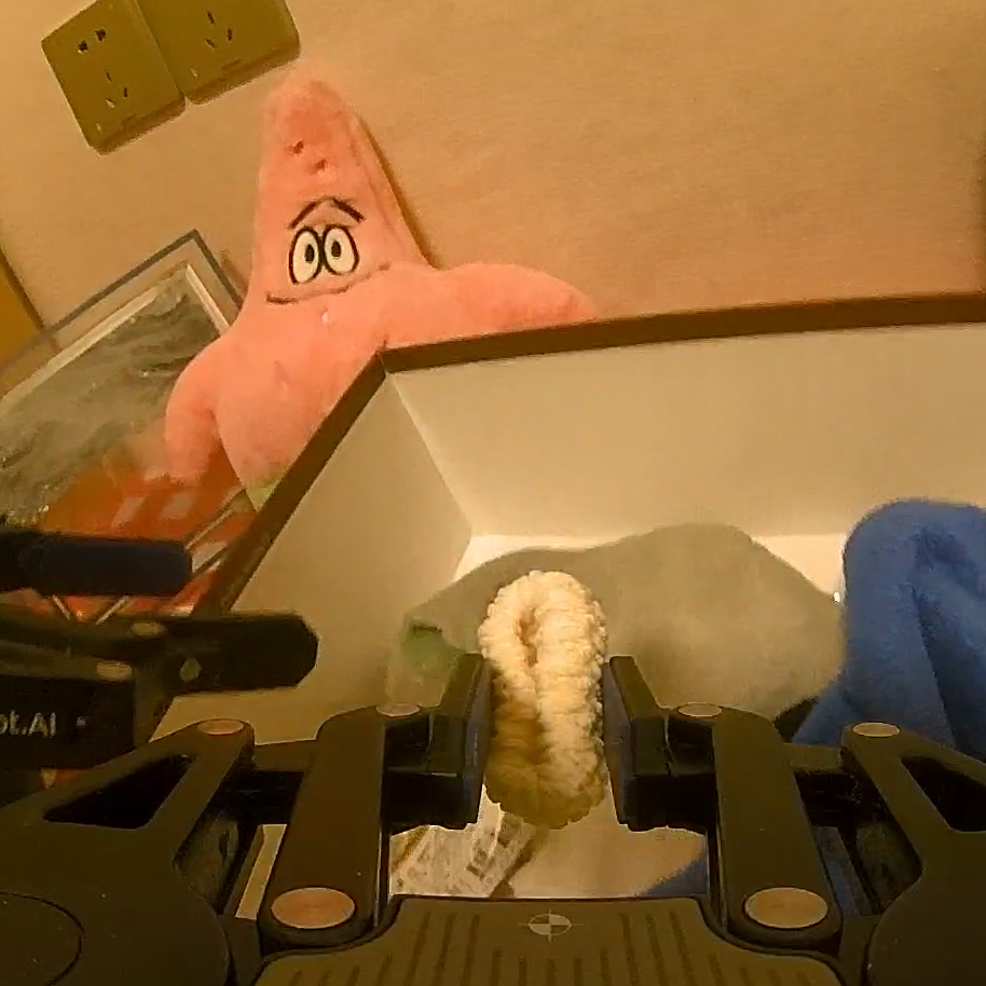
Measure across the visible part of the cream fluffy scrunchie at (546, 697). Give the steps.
True span ≈ 5.0 cm
Edge pixels: (542, 571), (542, 830)
Apparent span = 830 - 571 = 259 px
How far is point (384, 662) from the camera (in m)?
0.34
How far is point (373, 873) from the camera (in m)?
0.07
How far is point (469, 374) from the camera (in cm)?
33.9
